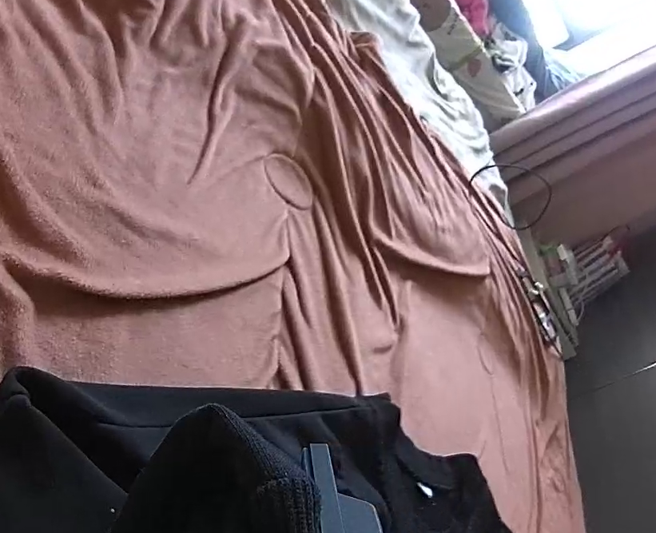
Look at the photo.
Straight-line distance, the spot at pixel 110,337 to the small black knitted garment at pixel 51,495: 8.3cm.
The camera sees the small black knitted garment at pixel 51,495 at a depth of 12.1cm.
The spot at pixel 129,27 appears at a camera distance of 30.5cm.
Comparing the spot at pixel 243,523 with the spot at pixel 485,140, the nearer to the camera is the spot at pixel 243,523.
As far as I can tell, the spot at pixel 515,46 is 149.6cm from the camera.
distance from the spot at pixel 522,453 to the spot at pixel 129,27 is roughly 63.2cm
The distance from the camera to the spot at pixel 522,453 comes out to 57.4cm.
